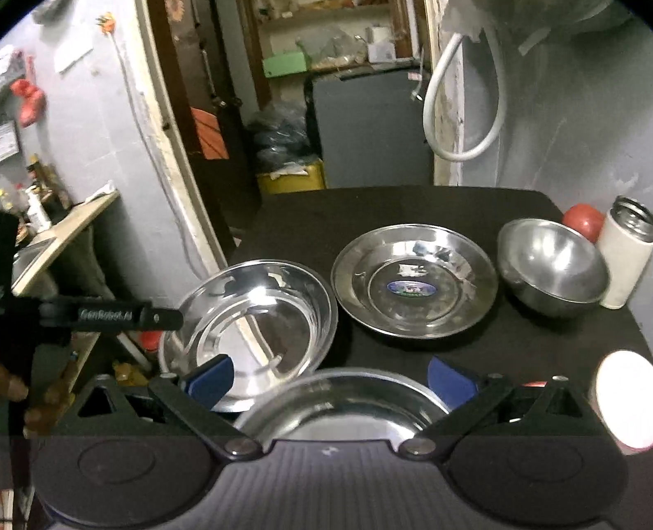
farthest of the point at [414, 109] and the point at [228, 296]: The point at [414, 109].
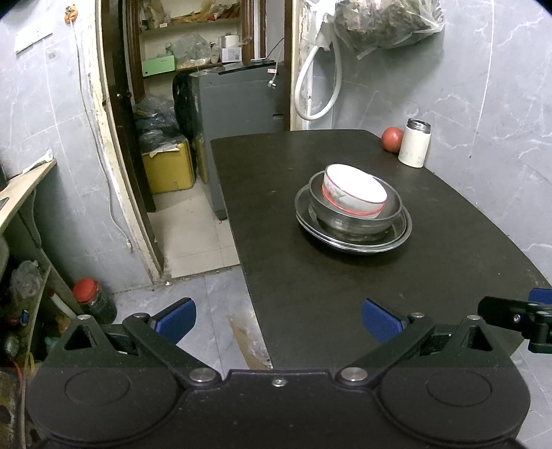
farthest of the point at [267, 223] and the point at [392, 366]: The point at [267, 223].
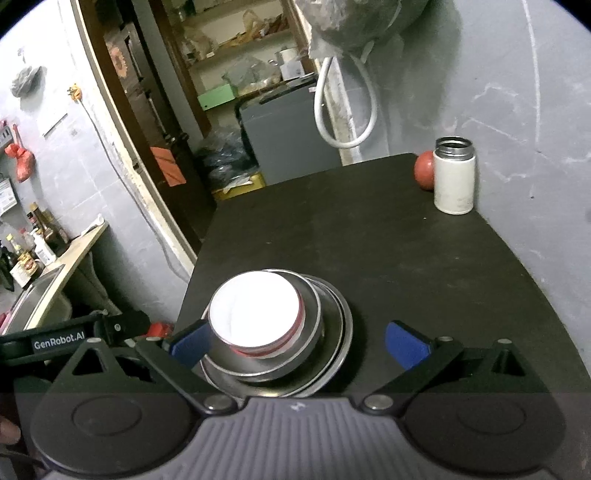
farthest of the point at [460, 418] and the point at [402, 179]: The point at [402, 179].
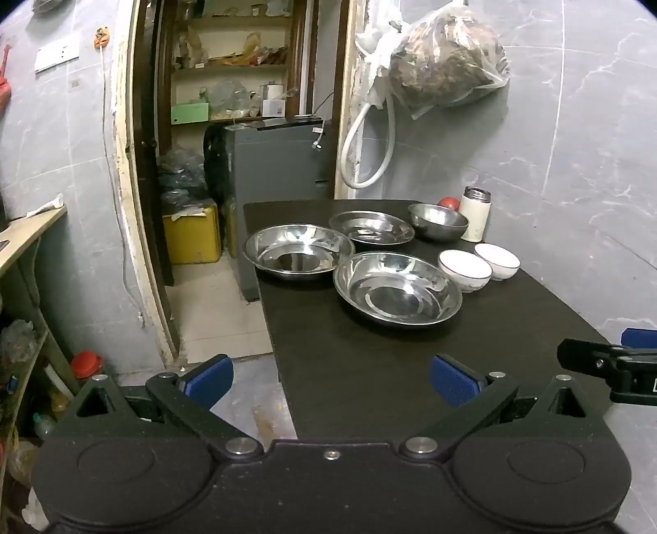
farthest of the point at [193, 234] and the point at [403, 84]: The point at [193, 234].
